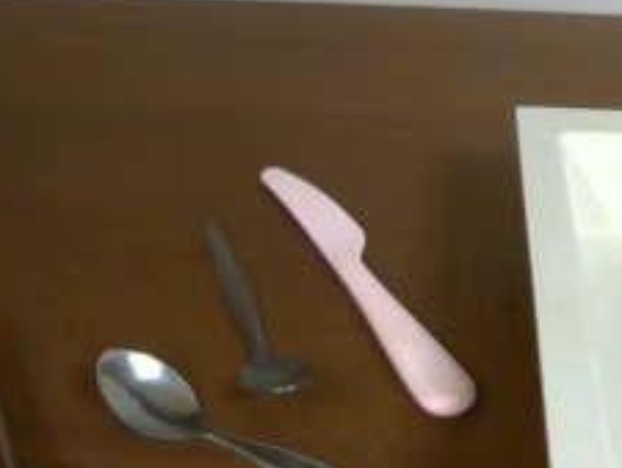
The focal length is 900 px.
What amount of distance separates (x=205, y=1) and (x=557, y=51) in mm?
245

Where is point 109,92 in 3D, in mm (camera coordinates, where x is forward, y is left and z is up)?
(528, 116, 82)

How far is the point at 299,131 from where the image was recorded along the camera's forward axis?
0.48 m

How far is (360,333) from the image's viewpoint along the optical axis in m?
0.35

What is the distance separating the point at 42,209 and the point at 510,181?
224 millimetres

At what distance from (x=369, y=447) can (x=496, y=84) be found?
27.1 centimetres

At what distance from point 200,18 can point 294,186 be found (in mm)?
220

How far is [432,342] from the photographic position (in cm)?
34.7

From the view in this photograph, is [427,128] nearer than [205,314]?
No

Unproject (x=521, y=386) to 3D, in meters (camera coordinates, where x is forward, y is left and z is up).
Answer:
(0.327, -0.078, -0.056)

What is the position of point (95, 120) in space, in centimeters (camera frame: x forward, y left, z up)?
(50.2, 11.7, 6.2)

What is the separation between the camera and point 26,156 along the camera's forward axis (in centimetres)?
47.6

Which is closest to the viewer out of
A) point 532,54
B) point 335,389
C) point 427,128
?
point 335,389

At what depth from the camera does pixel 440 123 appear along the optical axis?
0.48 metres

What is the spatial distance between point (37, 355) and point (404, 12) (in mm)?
352

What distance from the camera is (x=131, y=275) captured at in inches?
15.46

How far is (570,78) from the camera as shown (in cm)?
51.3

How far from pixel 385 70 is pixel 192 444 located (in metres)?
0.29

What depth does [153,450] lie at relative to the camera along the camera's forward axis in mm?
315

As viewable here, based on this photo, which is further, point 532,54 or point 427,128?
point 532,54

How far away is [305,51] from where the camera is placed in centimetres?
55.6

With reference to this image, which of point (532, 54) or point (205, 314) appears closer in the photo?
point (205, 314)

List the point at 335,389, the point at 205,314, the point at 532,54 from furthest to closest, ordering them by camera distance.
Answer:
the point at 532,54
the point at 205,314
the point at 335,389
